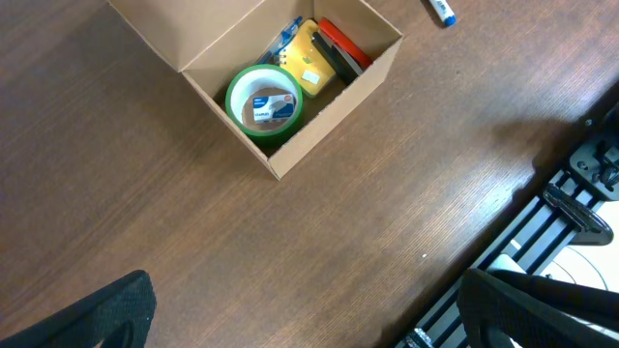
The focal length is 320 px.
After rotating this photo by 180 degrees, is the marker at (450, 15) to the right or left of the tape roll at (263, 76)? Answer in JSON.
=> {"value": "left"}
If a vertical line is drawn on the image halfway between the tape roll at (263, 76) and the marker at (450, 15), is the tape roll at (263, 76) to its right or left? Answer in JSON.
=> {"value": "left"}
